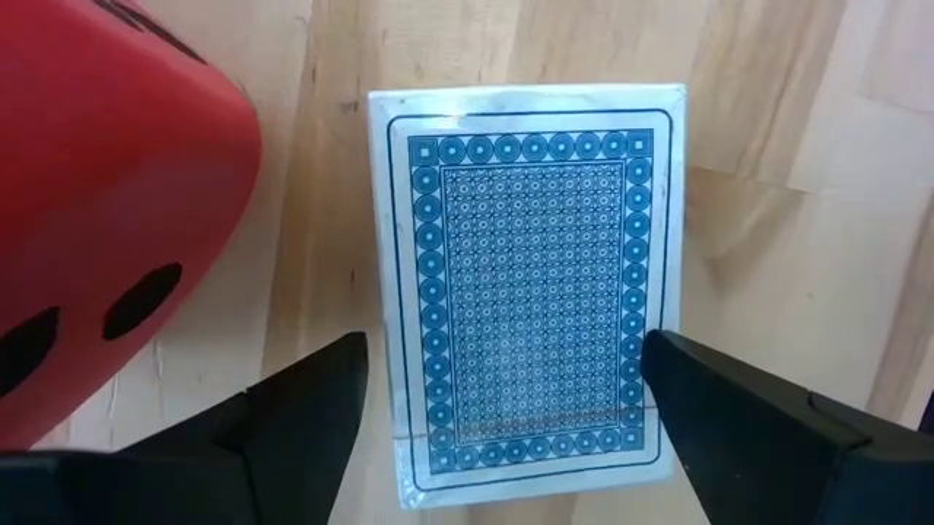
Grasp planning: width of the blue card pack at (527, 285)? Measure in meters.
around 0.063 meters

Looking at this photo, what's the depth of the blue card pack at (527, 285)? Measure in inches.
around 3.8 inches

